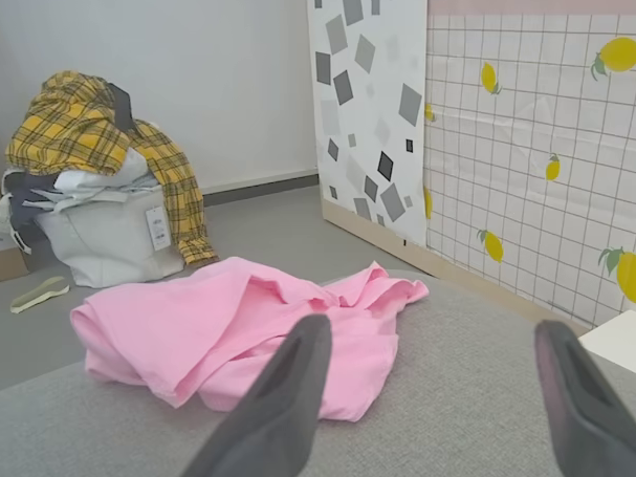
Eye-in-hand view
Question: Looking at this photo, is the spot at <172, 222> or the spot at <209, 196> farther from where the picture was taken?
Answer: the spot at <209, 196>

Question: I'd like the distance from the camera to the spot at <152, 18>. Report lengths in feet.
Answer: 5.8ft

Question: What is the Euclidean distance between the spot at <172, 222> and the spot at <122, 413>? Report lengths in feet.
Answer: 3.8ft

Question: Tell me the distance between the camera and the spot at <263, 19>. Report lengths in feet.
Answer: 6.3ft

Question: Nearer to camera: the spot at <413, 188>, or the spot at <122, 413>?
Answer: the spot at <122, 413>

